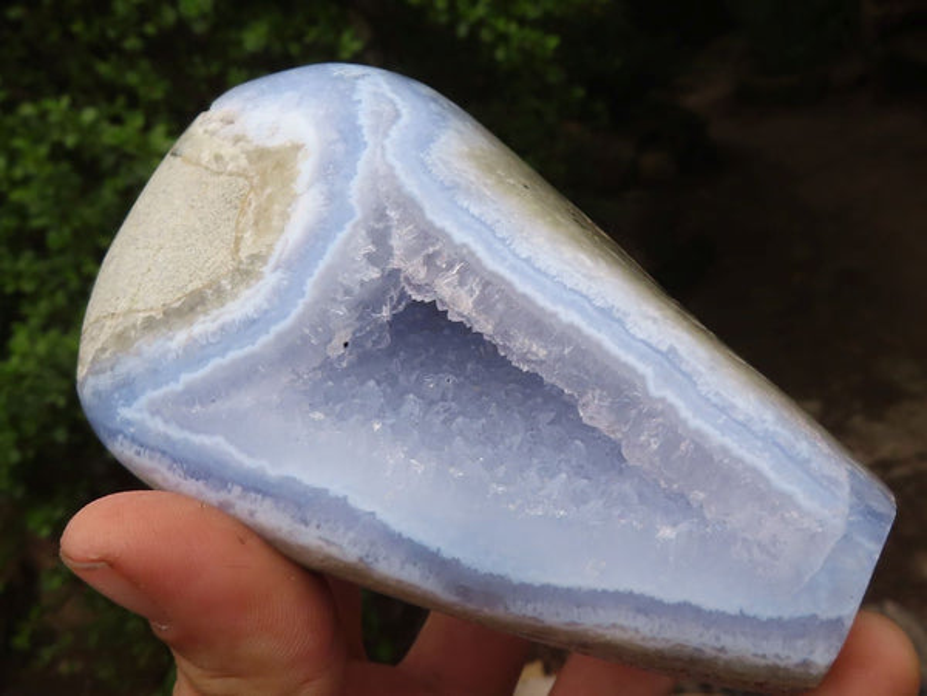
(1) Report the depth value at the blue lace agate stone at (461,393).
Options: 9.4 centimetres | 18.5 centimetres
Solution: 18.5 centimetres
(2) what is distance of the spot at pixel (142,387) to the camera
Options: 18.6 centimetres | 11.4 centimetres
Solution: 18.6 centimetres
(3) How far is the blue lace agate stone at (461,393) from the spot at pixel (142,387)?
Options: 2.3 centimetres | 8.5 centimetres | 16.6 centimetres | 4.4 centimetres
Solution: 4.4 centimetres
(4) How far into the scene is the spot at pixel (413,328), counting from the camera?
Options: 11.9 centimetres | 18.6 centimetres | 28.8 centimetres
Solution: 18.6 centimetres
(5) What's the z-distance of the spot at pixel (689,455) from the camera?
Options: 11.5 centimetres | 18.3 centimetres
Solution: 18.3 centimetres
